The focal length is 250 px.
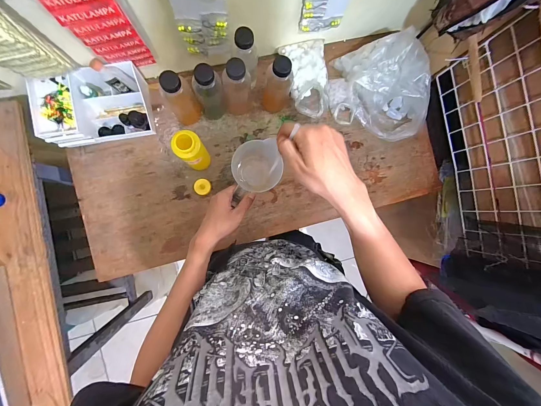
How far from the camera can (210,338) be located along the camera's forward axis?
0.846 feet

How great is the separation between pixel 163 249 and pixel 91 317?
951 millimetres

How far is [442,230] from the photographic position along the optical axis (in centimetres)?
83.0

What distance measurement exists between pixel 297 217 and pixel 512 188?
0.526 m

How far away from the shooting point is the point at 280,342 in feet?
0.852

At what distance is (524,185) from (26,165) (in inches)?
45.17

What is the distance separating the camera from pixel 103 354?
4.322 ft

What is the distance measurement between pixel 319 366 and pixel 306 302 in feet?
0.294

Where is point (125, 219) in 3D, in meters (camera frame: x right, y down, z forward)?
(-0.382, 0.043, 0.667)

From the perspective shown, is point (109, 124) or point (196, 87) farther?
point (109, 124)

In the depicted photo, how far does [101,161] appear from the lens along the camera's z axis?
26.14 inches

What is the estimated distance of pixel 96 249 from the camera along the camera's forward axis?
25.78 inches

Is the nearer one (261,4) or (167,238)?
(261,4)

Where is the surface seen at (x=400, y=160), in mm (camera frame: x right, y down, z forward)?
(388, -126, 753)

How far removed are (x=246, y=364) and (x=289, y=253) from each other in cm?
23.3

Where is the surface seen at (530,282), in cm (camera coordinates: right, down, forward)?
(60.3, 18.6, 58.7)

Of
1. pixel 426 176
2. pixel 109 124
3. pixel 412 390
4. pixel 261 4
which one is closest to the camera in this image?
pixel 412 390

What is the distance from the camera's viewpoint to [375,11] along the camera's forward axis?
0.650 meters

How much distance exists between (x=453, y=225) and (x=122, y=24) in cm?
100.6

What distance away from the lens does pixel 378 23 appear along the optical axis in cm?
70.4

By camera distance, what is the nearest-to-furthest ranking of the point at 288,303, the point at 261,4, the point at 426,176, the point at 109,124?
the point at 288,303 → the point at 261,4 → the point at 109,124 → the point at 426,176

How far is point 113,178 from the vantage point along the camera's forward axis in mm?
668

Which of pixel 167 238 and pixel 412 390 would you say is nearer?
pixel 412 390
